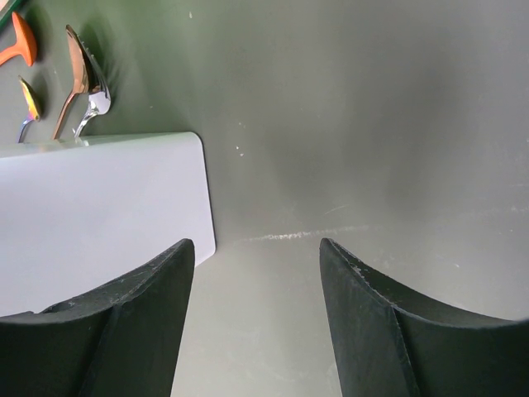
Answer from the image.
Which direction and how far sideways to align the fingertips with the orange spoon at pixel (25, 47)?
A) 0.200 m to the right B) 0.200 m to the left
B) 0.200 m to the left
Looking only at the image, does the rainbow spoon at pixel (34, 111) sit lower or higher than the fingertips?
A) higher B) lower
A) higher
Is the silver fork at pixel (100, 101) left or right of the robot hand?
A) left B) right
A) left
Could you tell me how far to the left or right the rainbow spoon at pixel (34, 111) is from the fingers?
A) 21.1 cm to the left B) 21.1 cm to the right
A) 21.1 cm to the left
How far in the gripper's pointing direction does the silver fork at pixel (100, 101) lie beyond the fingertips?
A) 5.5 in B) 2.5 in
A) 5.5 in
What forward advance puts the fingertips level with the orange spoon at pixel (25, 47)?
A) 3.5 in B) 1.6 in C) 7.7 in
C) 7.7 in
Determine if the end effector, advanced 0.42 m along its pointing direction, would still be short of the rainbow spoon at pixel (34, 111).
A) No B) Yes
A) No
